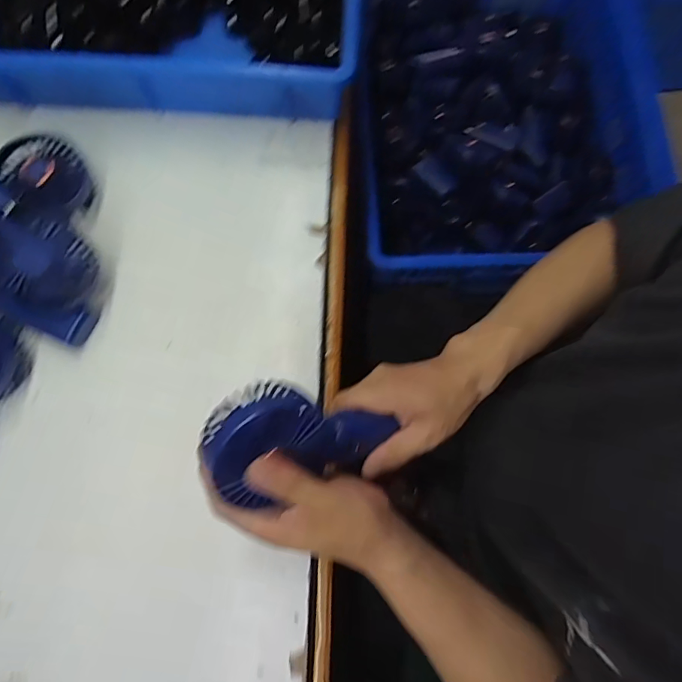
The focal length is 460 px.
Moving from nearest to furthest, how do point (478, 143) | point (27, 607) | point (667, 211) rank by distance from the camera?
1. point (667, 211)
2. point (27, 607)
3. point (478, 143)

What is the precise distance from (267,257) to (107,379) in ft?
0.657

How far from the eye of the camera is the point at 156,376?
0.448m

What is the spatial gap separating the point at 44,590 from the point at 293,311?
1.127ft

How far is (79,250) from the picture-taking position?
438 millimetres

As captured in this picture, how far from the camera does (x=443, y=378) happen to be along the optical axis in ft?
1.218

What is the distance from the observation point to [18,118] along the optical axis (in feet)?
1.711

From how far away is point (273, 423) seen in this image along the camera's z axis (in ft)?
0.954

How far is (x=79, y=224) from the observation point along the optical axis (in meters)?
0.496

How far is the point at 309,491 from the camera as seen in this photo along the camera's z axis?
0.969 feet

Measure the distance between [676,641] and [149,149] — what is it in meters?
0.607

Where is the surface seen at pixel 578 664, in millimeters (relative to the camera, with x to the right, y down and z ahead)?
(162, 220, 312)

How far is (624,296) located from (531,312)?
7.0 centimetres

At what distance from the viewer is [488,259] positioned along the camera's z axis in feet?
2.239

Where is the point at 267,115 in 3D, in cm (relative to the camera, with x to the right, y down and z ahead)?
(-8.1, -24.9, 50.6)

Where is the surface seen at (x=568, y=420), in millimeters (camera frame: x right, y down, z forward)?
(153, 54, 309)

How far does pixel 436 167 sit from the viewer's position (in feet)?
2.496

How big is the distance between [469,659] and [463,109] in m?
0.776

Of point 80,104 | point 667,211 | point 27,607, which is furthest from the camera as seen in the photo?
point 80,104

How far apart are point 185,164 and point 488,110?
53.4 centimetres

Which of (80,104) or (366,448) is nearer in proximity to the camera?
(366,448)

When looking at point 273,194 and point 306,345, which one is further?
point 273,194

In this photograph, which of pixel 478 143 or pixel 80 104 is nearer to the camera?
pixel 80 104
